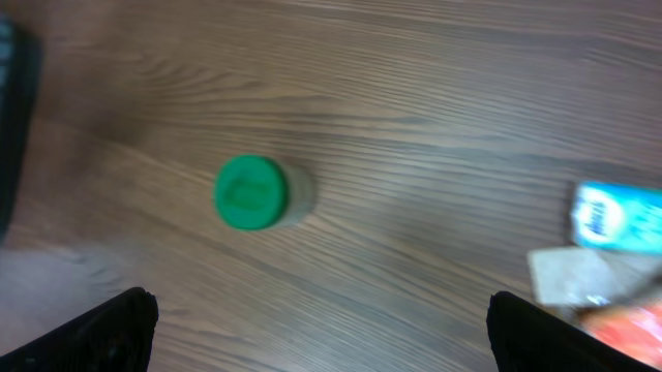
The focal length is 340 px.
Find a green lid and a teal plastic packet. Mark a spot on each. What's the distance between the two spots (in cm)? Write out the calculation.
Green lid: at (251, 196), depth ~ 28.2 cm
Teal plastic packet: at (617, 210), depth ~ 25.0 cm
Offset across the image ~ 28.2 cm
Depth offset = 28.2 - 25.0 = 3.2 cm
Straight-line distance = sqrt(offset across the image**2 + depth offset**2) = sqrt(28.2**2 + 3.2**2) = 28.4 cm
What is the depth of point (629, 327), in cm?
22.5
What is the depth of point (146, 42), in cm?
43.6
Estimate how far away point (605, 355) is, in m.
0.06
